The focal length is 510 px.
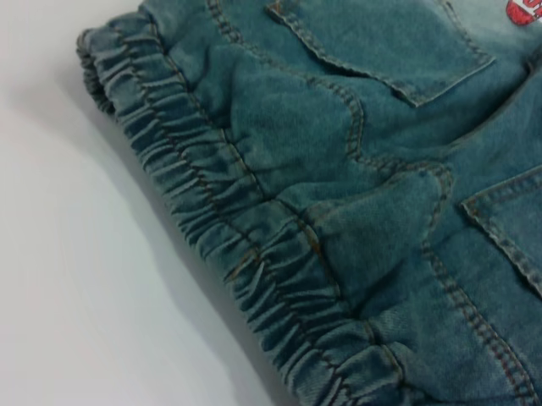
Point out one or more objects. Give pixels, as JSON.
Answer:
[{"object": "ruffled elastic band", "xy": [212, 221]}]

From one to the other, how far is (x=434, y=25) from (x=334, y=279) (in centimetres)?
22.6

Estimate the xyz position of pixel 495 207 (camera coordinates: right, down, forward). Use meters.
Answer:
(0.125, 0.001, 0.281)

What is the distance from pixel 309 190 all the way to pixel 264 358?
80 mm

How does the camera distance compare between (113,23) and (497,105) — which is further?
(497,105)

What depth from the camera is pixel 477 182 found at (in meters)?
0.287

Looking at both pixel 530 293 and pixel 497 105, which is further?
pixel 497 105

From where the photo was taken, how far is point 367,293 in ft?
0.725

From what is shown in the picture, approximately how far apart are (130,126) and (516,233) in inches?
8.05

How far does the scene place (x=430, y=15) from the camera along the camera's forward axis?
0.362 m

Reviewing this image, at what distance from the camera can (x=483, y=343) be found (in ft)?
0.735

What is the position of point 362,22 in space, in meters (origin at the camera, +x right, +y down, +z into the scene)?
(0.062, -0.119, 0.336)

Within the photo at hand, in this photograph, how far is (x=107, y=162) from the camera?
23.9 centimetres

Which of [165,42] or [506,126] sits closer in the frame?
[165,42]

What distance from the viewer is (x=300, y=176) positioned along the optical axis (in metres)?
0.252

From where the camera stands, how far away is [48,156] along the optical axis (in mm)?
233

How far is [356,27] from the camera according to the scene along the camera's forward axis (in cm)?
33.2

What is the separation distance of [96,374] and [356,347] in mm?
100
